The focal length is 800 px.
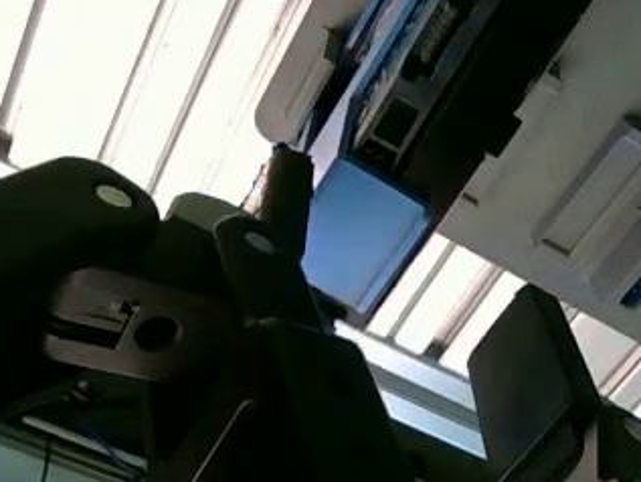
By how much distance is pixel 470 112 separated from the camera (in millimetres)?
146

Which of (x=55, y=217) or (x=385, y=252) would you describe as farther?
(x=385, y=252)

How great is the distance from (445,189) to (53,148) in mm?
213

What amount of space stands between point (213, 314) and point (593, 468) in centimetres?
5.5

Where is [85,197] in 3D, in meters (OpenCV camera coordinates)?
(-0.031, -0.005, 0.107)

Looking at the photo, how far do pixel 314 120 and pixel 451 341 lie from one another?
123mm

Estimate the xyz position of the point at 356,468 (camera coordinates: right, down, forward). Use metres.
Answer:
(0.004, 0.023, 0.078)

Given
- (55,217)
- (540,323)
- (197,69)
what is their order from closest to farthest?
(55,217) < (540,323) < (197,69)

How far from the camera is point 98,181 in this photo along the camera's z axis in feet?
0.36

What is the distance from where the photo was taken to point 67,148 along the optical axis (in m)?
0.32

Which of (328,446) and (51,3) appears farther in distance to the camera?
(51,3)

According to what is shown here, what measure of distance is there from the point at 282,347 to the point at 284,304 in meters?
0.01

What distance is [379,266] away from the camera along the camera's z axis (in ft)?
0.51

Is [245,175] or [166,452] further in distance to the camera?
[245,175]

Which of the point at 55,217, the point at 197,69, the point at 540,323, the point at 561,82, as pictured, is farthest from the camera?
the point at 197,69

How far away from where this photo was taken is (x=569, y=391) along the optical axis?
0.12 meters

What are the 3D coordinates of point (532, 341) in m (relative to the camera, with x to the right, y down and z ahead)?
(0.038, 0.018, 0.141)

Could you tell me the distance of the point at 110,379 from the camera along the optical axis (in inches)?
4.37

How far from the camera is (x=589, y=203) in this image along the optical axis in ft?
0.98

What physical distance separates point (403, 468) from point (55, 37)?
262 millimetres

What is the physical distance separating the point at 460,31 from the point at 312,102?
0.15 m

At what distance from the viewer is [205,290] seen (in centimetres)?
10.8

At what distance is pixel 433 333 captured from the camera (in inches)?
13.70
